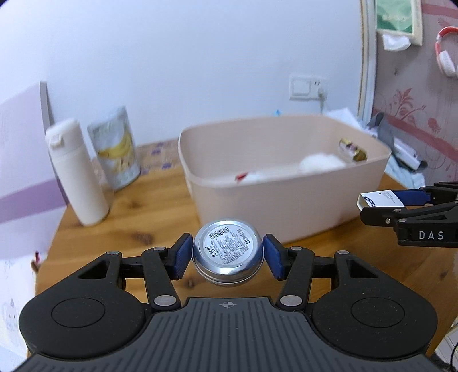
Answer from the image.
From the image, the width of the round tin is estimated at 4.4 centimetres.
Measured in 3D, the distance from the table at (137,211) to the round tin at (227,252) is 27.4 centimetres.
Relative to the camera, the table sits at a depth of 34.9 centimetres.
